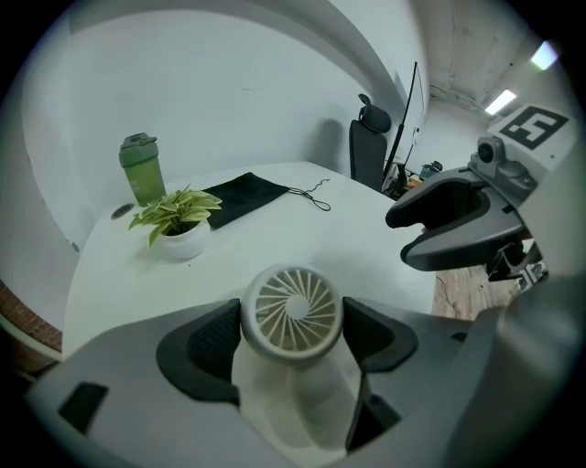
Quick one: the spot at pixel (210,335) or the fan at (290,308), which is farther out from the camera?
[1] the spot at pixel (210,335) [2] the fan at (290,308)
=> 2
How far is the spot at pixel (352,295) from where the picture was taken?
[1] 0.143 m [2] 0.210 m
=> 1
Is the spot at pixel (378,195) nearer the camera than the spot at pixel (182,229), or is it the reverse?
[1] the spot at pixel (182,229) [2] the spot at pixel (378,195)
=> 1
Need to know the nearer one: the spot at pixel (214,345) or the spot at pixel (229,164).
[1] the spot at pixel (229,164) [2] the spot at pixel (214,345)
=> 2
Tell me the distance between the camera and the spot at pixel (269,177).
[1] 0.737 m [2] 0.392 m [3] 2.605 m [4] 1.385 m
=> 2
